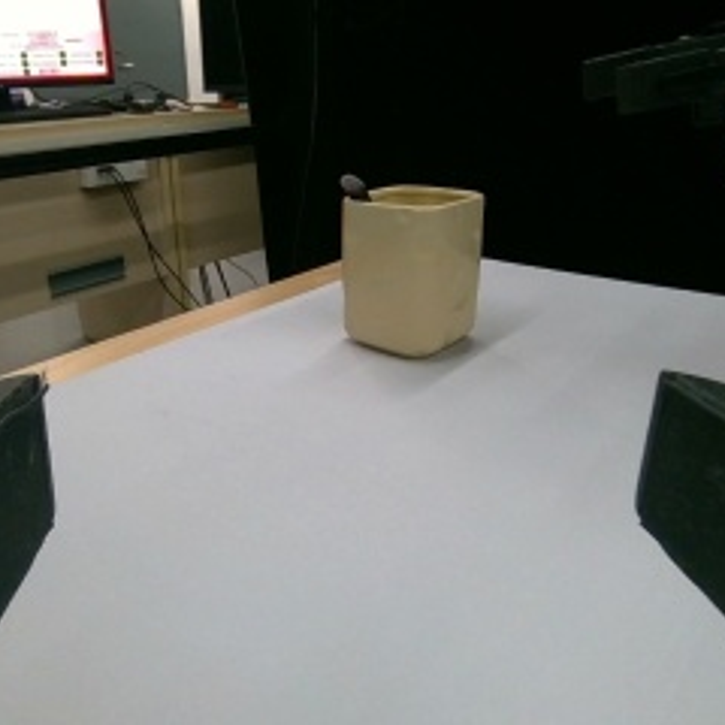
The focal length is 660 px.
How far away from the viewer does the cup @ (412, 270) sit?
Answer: 441 mm
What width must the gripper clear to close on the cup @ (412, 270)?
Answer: 97 mm
